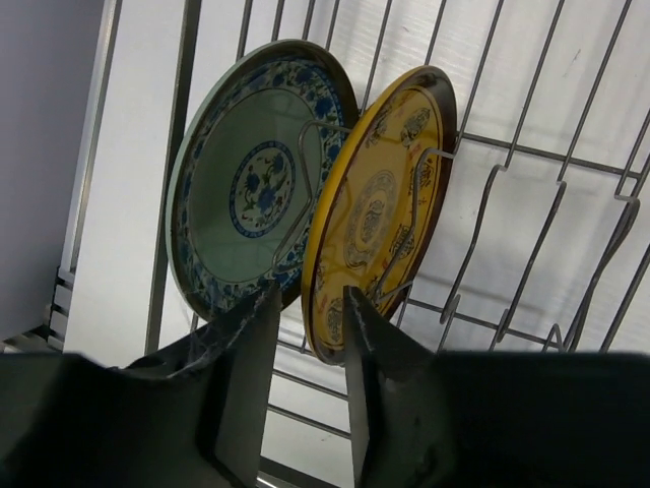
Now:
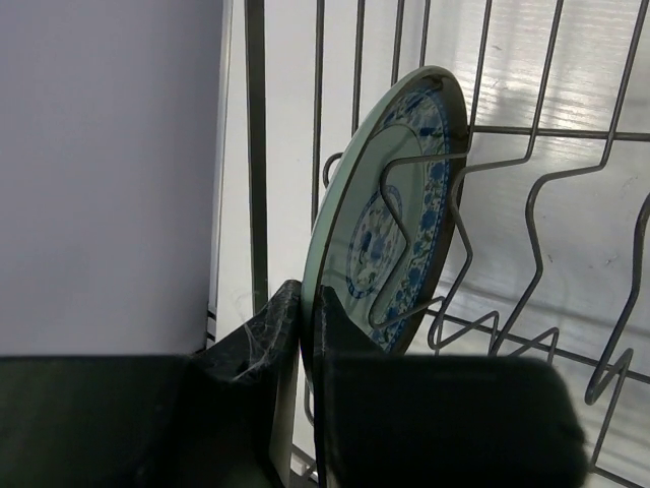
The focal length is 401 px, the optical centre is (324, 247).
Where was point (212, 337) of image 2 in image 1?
[60, 307]
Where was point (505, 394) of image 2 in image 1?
on the gripper
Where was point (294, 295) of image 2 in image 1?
on the gripper
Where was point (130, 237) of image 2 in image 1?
out of view
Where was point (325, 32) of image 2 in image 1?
out of view
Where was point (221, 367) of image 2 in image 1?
on the gripper
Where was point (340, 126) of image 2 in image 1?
hidden
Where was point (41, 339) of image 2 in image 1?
out of view
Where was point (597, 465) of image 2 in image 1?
hidden
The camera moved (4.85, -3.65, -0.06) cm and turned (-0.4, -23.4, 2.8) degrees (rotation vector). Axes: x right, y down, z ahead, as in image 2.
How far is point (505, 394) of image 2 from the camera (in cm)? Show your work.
Same point in image 1: it moves with the camera, so can't triangulate
Estimated depth: about 3.2 cm
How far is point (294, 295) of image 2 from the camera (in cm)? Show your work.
Same point in image 1: it moves with the camera, so can't triangulate
Estimated depth: about 12.4 cm
